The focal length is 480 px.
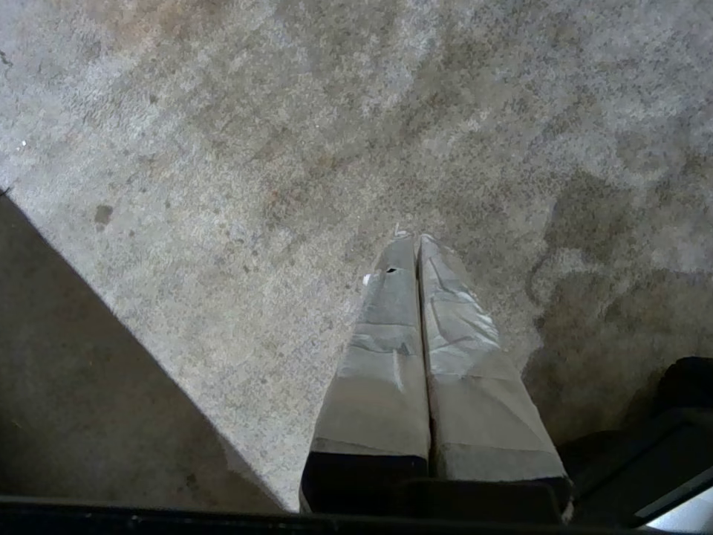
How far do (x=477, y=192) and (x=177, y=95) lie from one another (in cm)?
33.9

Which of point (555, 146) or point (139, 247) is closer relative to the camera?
point (555, 146)

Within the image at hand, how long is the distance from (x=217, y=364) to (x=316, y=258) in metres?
0.169

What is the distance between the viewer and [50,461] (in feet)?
1.938

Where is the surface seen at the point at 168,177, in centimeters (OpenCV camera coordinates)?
(-20.6, -9.8, 53.5)

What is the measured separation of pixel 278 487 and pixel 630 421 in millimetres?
419

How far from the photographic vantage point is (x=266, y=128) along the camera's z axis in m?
0.521

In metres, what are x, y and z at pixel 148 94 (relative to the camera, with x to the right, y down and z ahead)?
(-0.225, -0.186, 0.525)

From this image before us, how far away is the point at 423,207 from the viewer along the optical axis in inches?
20.53

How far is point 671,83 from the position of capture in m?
0.488

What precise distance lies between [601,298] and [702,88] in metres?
0.239

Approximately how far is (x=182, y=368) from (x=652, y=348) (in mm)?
537

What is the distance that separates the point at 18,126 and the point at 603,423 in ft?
2.421

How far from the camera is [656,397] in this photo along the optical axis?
1.733 feet

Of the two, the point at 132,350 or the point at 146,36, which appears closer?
the point at 146,36

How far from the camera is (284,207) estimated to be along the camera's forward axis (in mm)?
531

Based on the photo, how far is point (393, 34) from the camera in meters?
0.500

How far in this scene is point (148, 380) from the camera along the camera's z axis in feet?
1.864

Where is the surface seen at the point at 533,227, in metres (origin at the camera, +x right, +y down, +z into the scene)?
(0.192, -0.044, 0.517)

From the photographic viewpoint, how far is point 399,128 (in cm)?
51.2
